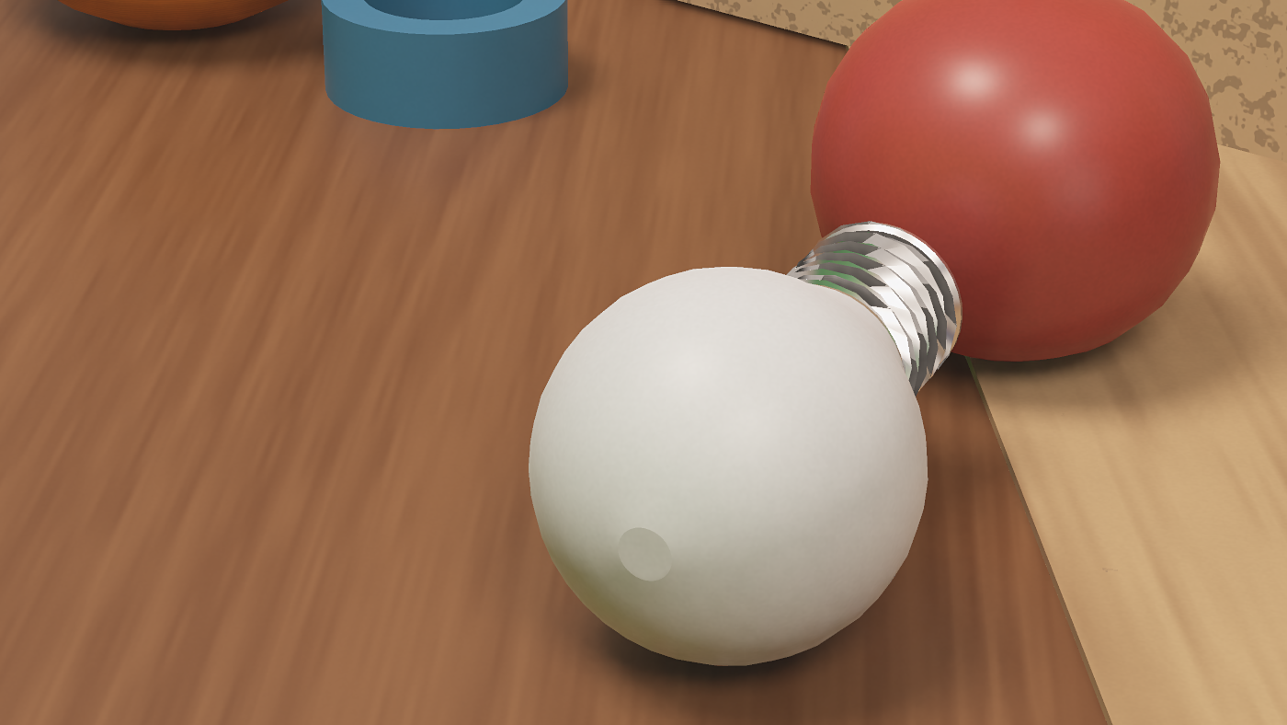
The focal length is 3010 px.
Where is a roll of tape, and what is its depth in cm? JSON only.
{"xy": [445, 60], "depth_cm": 56.8}
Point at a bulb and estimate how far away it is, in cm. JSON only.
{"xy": [746, 446], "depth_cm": 37.0}
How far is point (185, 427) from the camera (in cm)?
46.2
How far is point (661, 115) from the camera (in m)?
0.580
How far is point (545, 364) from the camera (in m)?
0.482
